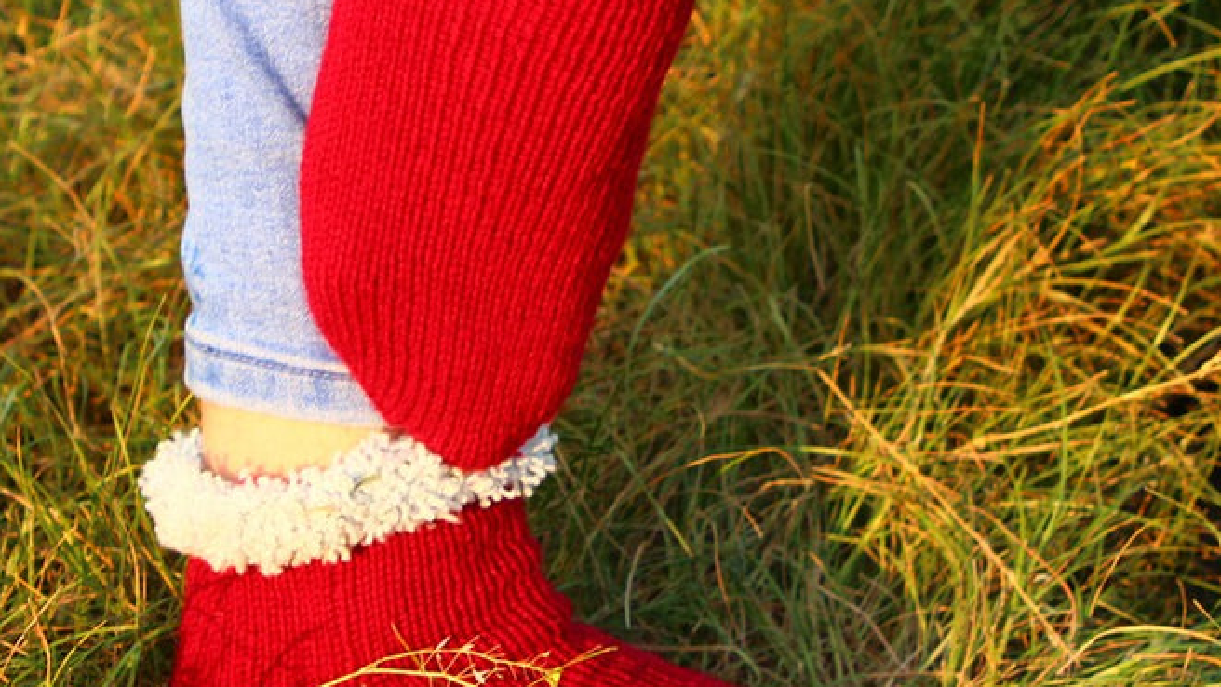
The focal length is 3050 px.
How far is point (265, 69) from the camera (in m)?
0.923
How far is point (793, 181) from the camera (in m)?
1.191
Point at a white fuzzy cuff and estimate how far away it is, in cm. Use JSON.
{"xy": [322, 499], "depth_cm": 93.0}
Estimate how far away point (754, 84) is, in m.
1.216
